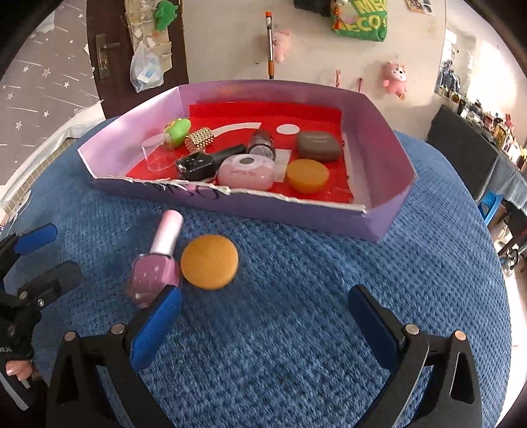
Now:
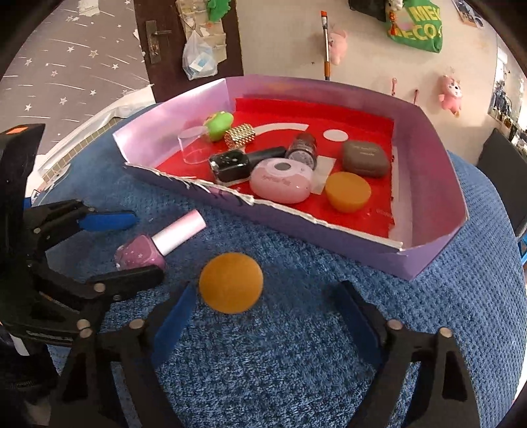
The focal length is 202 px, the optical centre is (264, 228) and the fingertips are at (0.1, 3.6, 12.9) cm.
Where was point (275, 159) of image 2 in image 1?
[238, 155]
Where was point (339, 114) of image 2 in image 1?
[289, 109]
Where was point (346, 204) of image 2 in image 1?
[309, 185]
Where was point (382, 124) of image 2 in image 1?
[330, 114]
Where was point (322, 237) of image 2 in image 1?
[294, 215]
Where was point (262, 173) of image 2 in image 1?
[229, 168]
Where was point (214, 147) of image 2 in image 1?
[176, 152]
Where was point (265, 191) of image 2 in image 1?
[235, 184]
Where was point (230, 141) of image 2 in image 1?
[191, 145]
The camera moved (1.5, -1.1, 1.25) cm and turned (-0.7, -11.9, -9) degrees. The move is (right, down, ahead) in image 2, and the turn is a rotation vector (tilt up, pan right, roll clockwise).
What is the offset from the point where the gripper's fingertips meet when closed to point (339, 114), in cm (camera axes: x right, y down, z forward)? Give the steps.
In image 1: (289, 109)
Lens distortion: too large to triangulate
Depth ~ 23.7 cm
Right of the camera ~ 10.6 cm
Down from the camera ~ -16.1 cm
Offset = (right, down, depth) - fingertips = (10.6, -16.1, 23.7) - (0.1, 3.6, 12.9) = (10.5, -19.7, 10.8) cm
Between the fingers? no
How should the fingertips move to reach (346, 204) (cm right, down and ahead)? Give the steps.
In image 1: (309, 185)
Lens distortion: too large to triangulate
Depth ~ 14.0 cm
Right of the camera ~ 6.1 cm
Down from the camera ~ -1.8 cm
Offset = (right, down, depth) - fingertips = (6.1, -1.8, 14.0) - (0.1, 3.6, 12.9) = (6.0, -5.4, 1.1) cm
Between the fingers? no
